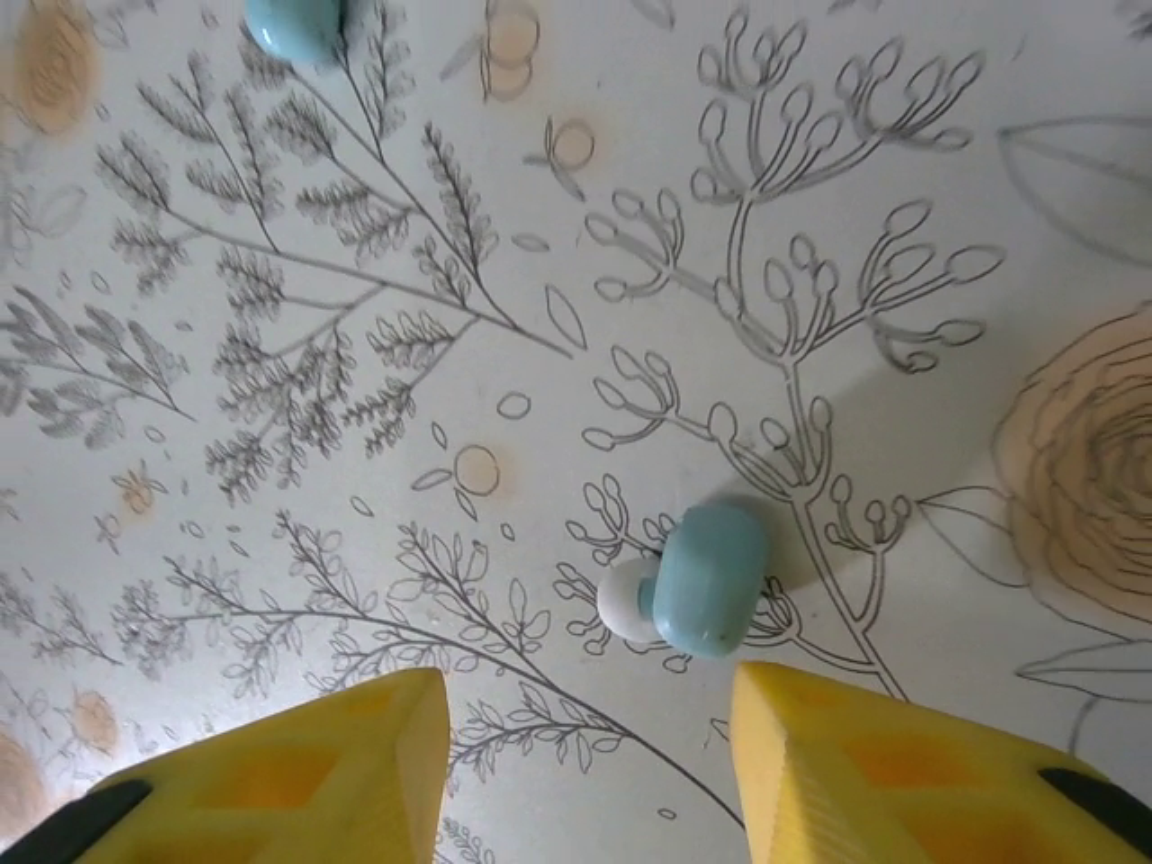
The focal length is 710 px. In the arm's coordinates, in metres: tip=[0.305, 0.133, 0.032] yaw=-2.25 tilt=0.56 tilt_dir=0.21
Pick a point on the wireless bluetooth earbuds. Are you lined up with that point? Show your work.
Wireless bluetooth earbuds: pixel (701, 576)
Going straight down, the gripper lands at: (642, 645)
Offset right in the image ≈ 0.012 m
Offset up in the image ≈ 0.016 m
Image right, in the arm's axes = (cos(yaw), sin(yaw)) = (cos(-2.25), sin(-2.25)) = (-0.628, -0.778)
Image up, in the arm's axes = (-sin(yaw), cos(yaw)) = (0.778, -0.628)
Move = offset right · image right + offset up · image up = 0.012 · (-0.628, -0.778) + 0.016 · (0.778, -0.628) = (0.005, -0.019) m
Goal = tip + move = (0.305, 0.133) + (0.005, -0.019) = (0.310, 0.114) m
Distance to move = √(0.005² + (-0.019)²) = 0.01965 m
Lined up (within 0.02 m)? 0.01965 < 0.02, so yes
